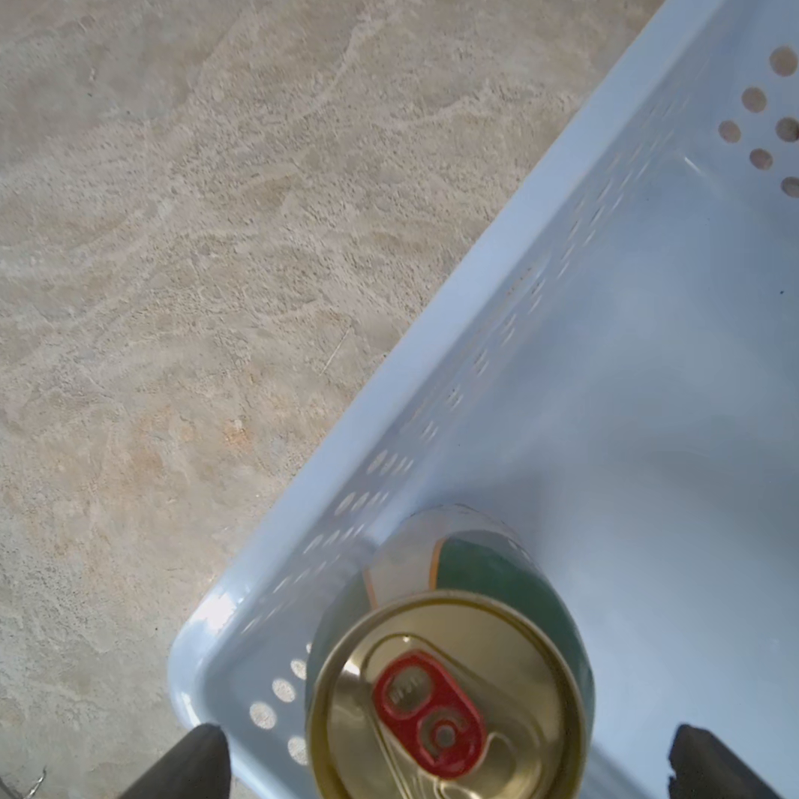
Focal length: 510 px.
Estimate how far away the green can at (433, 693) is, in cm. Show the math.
Physical size ≈ 5.7 cm
Endpoints: (308, 691), (592, 696)
Size in the image = √((592 − 308)² + (696 − 691)²) = 284 px
Distance from the camera = focal length × physical size / size in the image = 510 × 5.7 / 284 = 10.2 cm
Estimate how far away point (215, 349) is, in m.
0.222
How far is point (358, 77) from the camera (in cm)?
21.7
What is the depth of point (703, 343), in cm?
20.5
